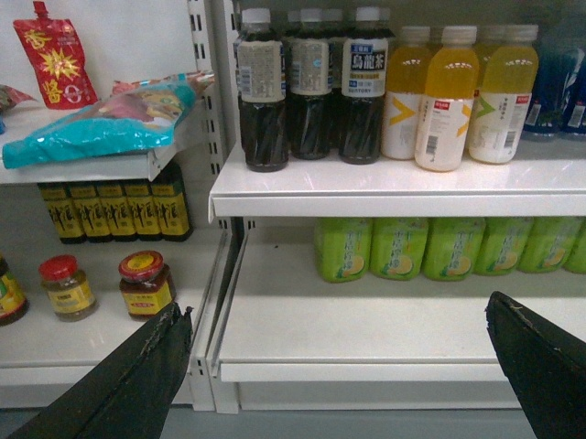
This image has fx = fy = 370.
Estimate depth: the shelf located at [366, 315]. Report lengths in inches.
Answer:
26.0 in
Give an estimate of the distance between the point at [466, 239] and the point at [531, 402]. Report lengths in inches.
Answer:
25.7 in
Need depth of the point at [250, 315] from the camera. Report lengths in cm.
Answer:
67.2 cm
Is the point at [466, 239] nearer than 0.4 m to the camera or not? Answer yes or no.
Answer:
no
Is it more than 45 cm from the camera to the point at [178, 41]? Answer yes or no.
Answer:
yes
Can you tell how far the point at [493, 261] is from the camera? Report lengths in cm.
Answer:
72.0 cm
